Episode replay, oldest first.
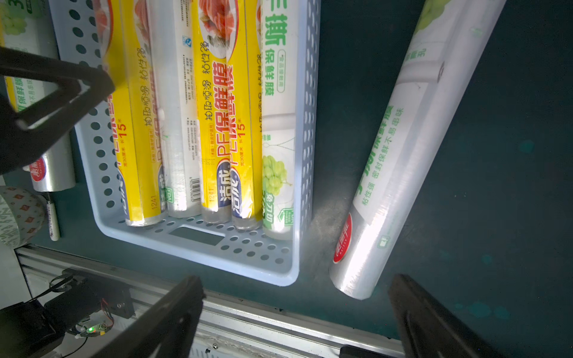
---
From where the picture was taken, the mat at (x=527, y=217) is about 17.8 cm away.
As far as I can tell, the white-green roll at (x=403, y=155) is 15.9 cm from the camera.
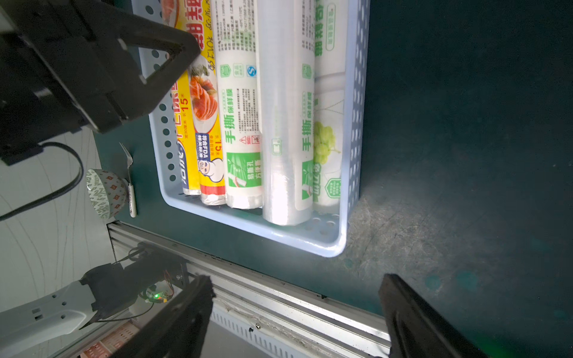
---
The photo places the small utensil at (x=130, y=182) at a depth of 49.1 cm.
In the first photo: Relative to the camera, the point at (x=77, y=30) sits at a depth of 20.2 cm.
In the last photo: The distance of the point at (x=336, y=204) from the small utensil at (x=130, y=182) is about 52.9 cm.
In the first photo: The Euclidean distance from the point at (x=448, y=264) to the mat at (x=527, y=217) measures 7.6 cm.
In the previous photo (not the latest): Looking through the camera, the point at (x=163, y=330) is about 7.1 cm away.
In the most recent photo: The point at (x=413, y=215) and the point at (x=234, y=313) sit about 35.6 cm from each other.
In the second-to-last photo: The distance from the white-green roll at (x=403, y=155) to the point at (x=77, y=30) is 33.0 cm.
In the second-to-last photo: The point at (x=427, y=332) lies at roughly 7.3 cm from the camera.
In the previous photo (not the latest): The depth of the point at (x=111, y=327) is 42.6 cm.
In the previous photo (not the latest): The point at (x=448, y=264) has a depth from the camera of 20.7 cm.
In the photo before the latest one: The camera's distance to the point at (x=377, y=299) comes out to 24.0 cm.
